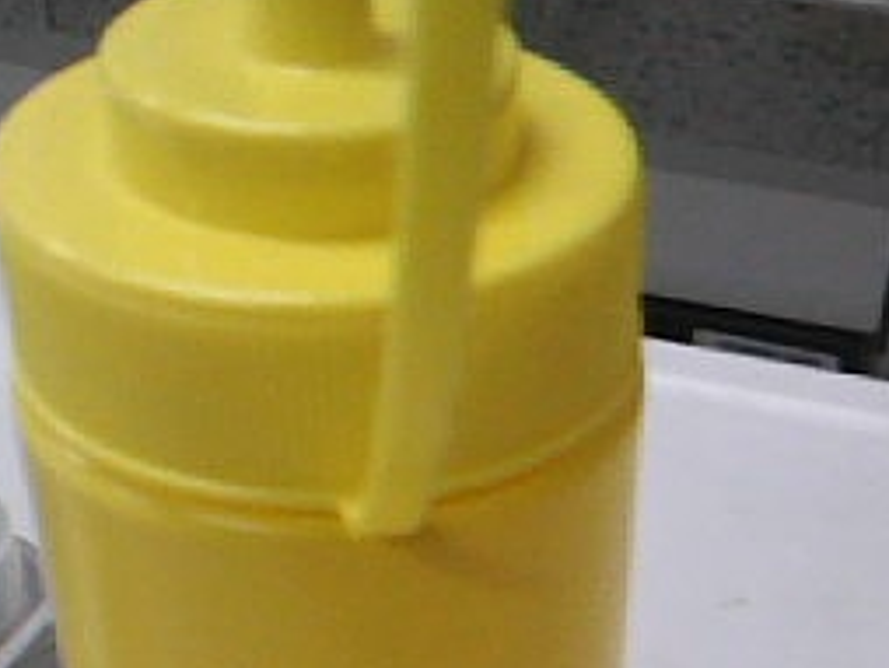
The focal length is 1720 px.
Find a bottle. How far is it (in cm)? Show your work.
Pixel: (323, 666)
Edge pixels: (54, 568), (628, 568)
Apparent size = 628 - 54 = 574 px
Real size ≈ 5.6 cm
Depth = focal length · real size / apparent size = 1720 · 5.6 / 574 = 16.8 cm
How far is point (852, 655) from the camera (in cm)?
35.5
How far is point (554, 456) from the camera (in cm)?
15.4
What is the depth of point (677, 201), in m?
0.435
